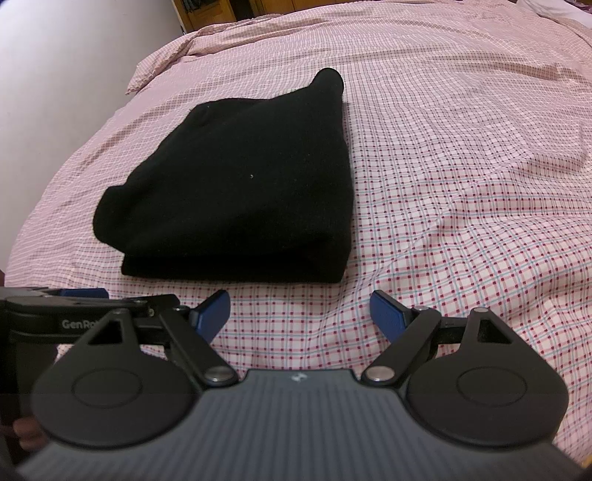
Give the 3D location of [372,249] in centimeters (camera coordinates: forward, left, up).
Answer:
(18.5, -4.9, -1.2)

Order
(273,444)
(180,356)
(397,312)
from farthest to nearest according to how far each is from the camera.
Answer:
(397,312) > (180,356) > (273,444)

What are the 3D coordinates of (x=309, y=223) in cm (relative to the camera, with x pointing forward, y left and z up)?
(15.4, -0.5, 0.5)

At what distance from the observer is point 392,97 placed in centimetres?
31.0

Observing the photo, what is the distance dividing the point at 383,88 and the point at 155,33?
332.0cm

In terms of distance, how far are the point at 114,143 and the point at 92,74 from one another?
194.2cm

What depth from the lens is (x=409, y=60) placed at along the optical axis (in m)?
0.383

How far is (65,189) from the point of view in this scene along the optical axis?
442 mm

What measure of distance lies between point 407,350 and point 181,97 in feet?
2.068

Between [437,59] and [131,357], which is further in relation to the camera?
[437,59]

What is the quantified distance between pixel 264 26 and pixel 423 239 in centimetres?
110.6

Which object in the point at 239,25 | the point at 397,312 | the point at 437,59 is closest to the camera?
the point at 397,312

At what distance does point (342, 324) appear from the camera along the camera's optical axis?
5.97 inches

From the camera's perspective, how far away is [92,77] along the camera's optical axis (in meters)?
1.483

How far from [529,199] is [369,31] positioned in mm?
675

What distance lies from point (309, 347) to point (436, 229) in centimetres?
11.4

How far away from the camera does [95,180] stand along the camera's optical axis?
394mm

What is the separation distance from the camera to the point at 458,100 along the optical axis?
27.3cm

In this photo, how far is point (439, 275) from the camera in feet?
0.507

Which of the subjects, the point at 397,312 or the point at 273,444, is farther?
the point at 397,312

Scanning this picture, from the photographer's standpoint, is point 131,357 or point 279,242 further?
point 279,242

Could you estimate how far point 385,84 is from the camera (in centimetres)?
33.9

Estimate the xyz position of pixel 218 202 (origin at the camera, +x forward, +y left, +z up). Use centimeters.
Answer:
(17.2, 5.3, 1.9)
